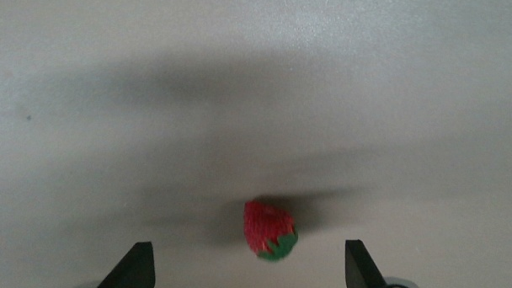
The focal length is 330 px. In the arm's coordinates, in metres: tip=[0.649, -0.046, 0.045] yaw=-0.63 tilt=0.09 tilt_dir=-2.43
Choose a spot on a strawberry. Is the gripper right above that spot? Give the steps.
Strawberry: pixel (268, 225)
Spot straight below the gripper: (255, 209)
Offset right in the image ~ 0.008 m
Offset up in the image ~ -0.006 m
Image right, in the arm's axes = (cos(yaw), sin(yaw)) = (cos(-0.63), sin(-0.63)) = (0.808, -0.589)
Image up, in the arm's axes = (-sin(yaw), cos(yaw)) = (0.589, 0.808)
Move = offset right * image right + offset up * image up = 0.008 * (0.808, -0.589) + (-0.006) * (0.589, 0.808) = (0.003, -0.010) m
Target = tip + move = (0.649, -0.046) + (0.003, -0.010) = (0.652, -0.056) m
Length of the move = sqrt(0.003**2 + (-0.010)**2) = 0.010 m
Lined up (within 0.02 m)? 0.010 < 0.02, so yes
